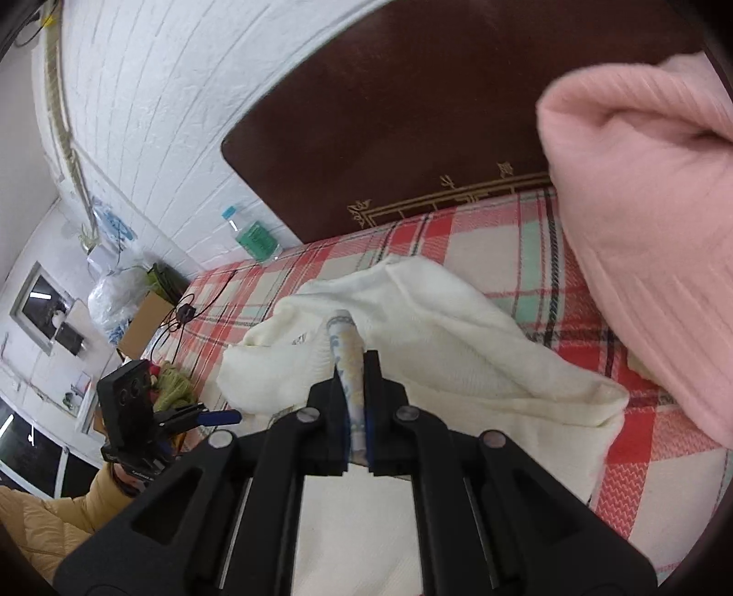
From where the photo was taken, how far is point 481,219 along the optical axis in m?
0.272

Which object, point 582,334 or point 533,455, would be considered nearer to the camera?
point 533,455

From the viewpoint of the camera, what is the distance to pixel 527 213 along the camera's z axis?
0.235 meters

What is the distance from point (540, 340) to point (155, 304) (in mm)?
1370

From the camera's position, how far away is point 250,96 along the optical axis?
1.024ft

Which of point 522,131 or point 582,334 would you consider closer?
point 582,334

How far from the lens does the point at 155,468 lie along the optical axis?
17.4cm

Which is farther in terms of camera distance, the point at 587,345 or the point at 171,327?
the point at 171,327

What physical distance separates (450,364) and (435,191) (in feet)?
0.719

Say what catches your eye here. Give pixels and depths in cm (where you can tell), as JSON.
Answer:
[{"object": "sweater", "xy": [458, 348], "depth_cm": 20.3}, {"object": "green-labelled bottle", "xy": [254, 238], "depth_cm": 56.0}, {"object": "cuff", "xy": [350, 366]}]

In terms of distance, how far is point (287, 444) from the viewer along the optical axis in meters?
0.067

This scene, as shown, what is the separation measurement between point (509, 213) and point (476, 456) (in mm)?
255

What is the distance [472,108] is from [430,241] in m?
0.153

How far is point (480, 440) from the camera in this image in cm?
6.6

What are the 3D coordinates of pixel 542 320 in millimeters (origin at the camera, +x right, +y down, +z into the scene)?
(139, 23, 178)

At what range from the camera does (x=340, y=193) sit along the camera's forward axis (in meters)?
0.395

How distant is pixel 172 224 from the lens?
29.87 inches

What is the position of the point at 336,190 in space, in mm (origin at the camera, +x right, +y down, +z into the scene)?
(-28, -145, 393)
